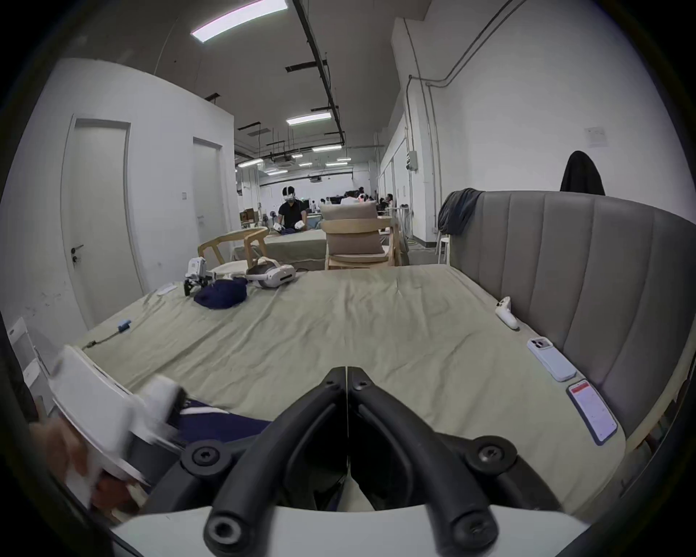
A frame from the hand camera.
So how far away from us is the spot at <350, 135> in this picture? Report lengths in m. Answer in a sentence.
From where the picture was taken, the spot at <350, 135> is about 7.219m away.
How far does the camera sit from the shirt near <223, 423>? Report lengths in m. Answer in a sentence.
The distance between the lens and the shirt near <223, 423> is 0.247m.
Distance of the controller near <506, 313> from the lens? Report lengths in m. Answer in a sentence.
The controller near <506, 313> lies at roughly 0.479m from the camera.
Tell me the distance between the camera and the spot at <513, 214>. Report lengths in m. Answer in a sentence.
By my estimate, the spot at <513, 214> is 0.476m from the camera.
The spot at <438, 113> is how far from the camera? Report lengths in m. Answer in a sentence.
From the viewpoint of this photo, the spot at <438, 113> is 2.666m away.
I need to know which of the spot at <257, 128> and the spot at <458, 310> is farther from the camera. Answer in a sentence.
For the spot at <257, 128> versus the spot at <458, 310>, the deeper object is the spot at <257, 128>.
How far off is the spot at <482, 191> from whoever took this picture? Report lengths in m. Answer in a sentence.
The spot at <482, 191> lies at roughly 0.649m from the camera.
